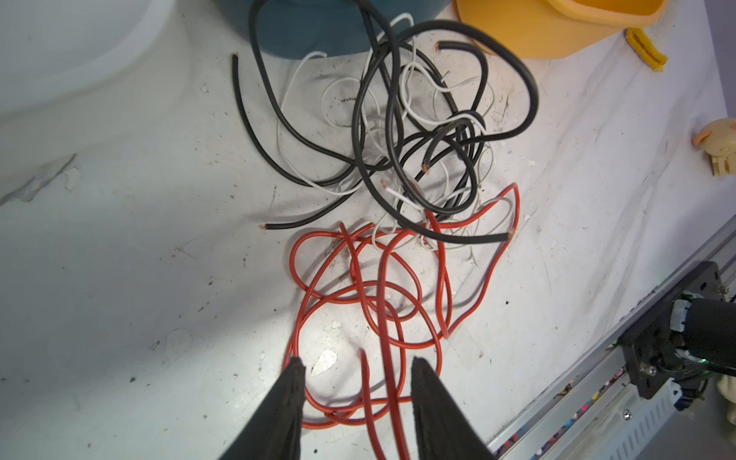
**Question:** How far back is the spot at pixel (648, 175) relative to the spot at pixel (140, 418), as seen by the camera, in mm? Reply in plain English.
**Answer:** About 160 millimeters further away.

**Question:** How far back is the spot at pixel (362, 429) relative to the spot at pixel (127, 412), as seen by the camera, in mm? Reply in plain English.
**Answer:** About 41 millimeters further away.

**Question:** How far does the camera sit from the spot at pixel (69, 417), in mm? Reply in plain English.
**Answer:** That's 126 millimeters.

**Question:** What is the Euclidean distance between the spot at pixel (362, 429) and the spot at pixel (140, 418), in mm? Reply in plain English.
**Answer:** Straight line: 127 millimeters.

